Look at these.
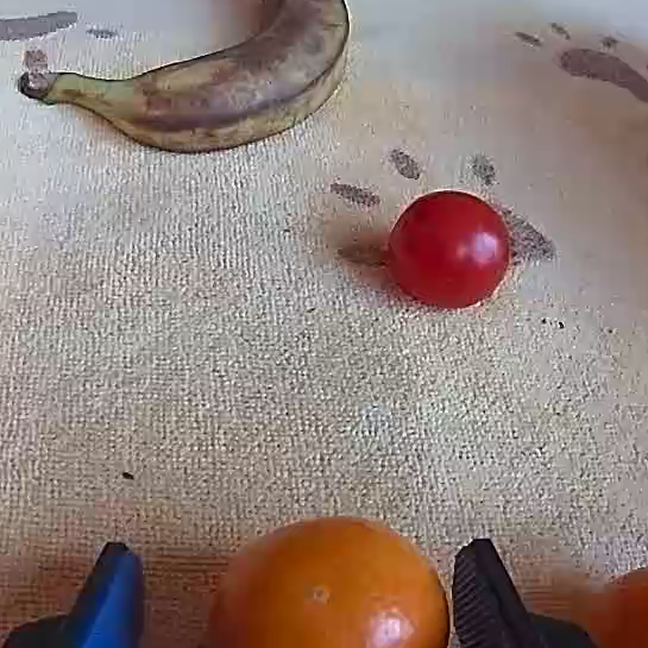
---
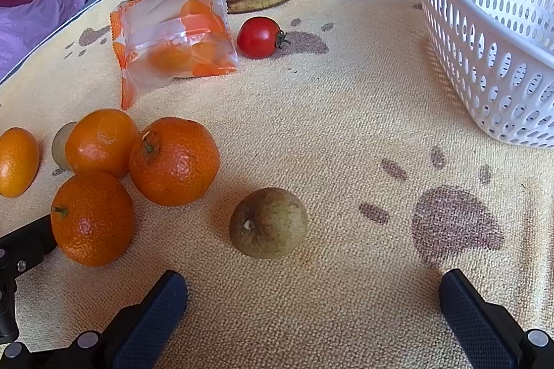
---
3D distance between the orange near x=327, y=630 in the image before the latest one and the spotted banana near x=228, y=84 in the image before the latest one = 15.9 cm
